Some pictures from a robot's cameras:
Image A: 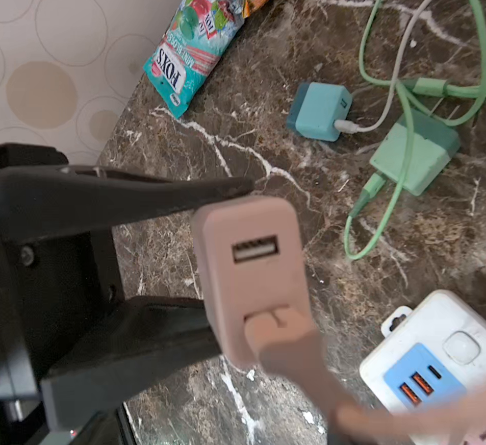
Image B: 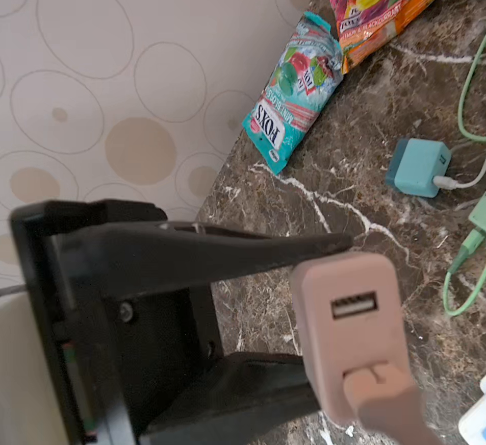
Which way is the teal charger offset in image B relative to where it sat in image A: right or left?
right

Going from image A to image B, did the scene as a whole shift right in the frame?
yes

